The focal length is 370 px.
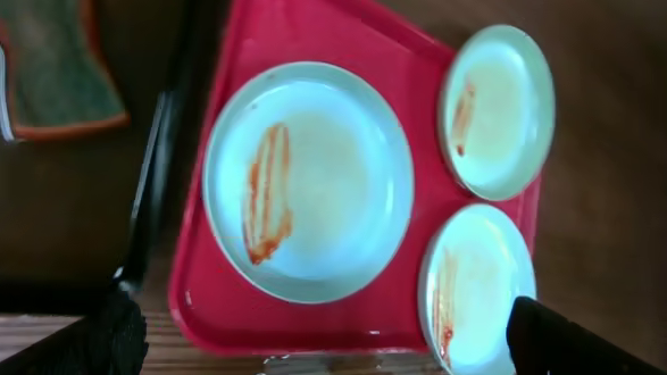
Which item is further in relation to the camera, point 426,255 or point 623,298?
point 623,298

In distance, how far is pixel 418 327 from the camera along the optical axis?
0.365m

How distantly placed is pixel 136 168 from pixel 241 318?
0.128 m

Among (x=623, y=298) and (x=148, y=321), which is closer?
(x=148, y=321)

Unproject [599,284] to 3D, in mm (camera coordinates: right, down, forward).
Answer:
(418, 153, 584)

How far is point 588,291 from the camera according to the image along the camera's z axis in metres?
0.562

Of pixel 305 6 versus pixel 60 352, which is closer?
pixel 60 352

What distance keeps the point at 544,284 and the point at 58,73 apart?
558 millimetres

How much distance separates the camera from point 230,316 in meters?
0.263

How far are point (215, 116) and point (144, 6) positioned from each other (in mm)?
82

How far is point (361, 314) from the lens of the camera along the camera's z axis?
1.074 ft

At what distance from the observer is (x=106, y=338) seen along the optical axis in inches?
3.12

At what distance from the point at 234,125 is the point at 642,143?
772mm

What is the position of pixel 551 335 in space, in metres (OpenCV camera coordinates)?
(0.046, 0.031, 0.077)

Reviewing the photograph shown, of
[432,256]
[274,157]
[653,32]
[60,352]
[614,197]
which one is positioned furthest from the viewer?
[653,32]

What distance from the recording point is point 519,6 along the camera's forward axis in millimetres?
473

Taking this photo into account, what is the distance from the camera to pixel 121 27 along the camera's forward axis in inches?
8.89

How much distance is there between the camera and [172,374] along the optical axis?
24.2 cm

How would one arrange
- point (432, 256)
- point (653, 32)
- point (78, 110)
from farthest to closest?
point (653, 32), point (432, 256), point (78, 110)

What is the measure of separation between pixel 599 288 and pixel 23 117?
728mm

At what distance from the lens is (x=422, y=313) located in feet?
1.154

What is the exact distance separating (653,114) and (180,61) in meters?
0.867

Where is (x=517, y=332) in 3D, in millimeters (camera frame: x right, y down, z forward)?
(46, 36, 92)
